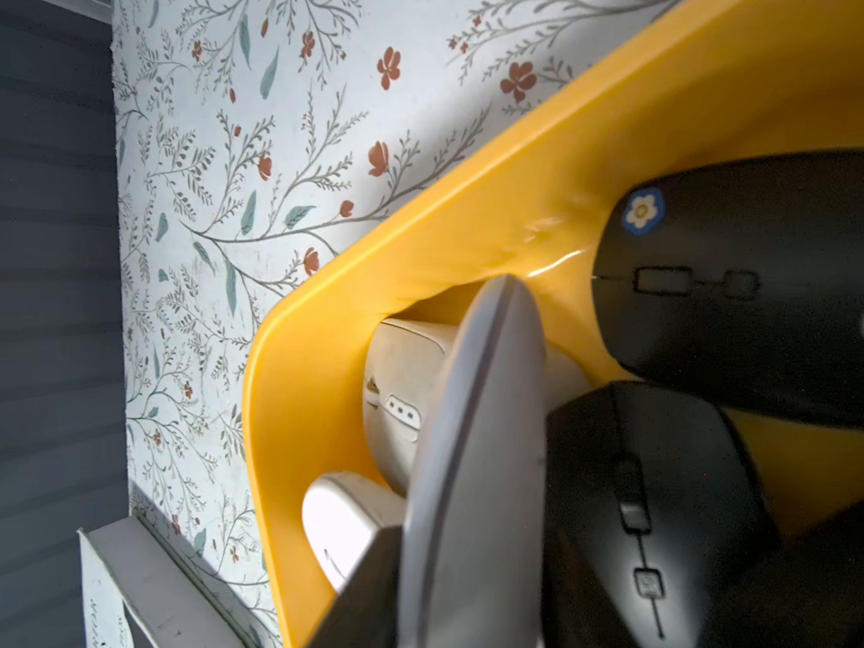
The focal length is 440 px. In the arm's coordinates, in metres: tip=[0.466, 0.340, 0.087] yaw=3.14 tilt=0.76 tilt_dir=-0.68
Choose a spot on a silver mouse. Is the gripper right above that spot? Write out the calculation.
Silver mouse: at (472, 493)
Where the gripper would land: (546, 497)
Error right in the picture ≈ 0.013 m (as if seen from straight overhead; perspective puts the point's pixel left of the landing spot)
Error up in the picture ≈ 0.021 m
Picture right, in the arm's axes = (cos(yaw), sin(yaw)) = (cos(3.14), sin(3.14)) = (-1.000, 0.002)
Picture up, in the arm's axes = (-sin(yaw), cos(yaw)) = (-0.002, -1.000)
Move = error right * picture right + error up * picture up = 0.013 * (-1.000, 0.002) + 0.021 * (-0.002, -1.000) = (-0.013, -0.021) m
New position = tip + move = (0.466, 0.340) + (-0.013, -0.021) = (0.453, 0.319) m
Length of the move = sqrt((-0.013)^2 + (-0.021)^2) = 0.025 m
Lined up (within 0.02 m)? 0.025 >= 0.02, so no
